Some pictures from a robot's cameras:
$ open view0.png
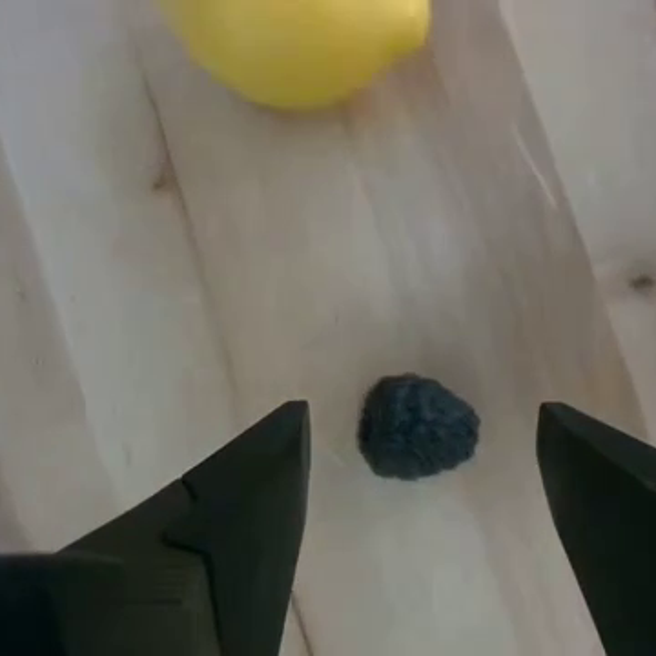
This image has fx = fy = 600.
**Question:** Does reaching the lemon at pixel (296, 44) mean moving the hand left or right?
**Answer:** left

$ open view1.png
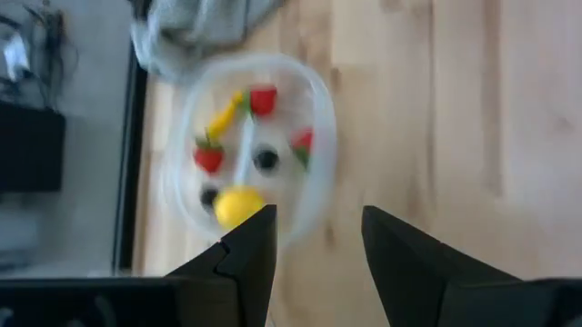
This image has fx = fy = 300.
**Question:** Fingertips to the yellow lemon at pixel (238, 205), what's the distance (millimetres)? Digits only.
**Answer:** 190

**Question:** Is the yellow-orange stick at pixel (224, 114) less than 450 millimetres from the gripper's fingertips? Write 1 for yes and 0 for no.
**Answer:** 1

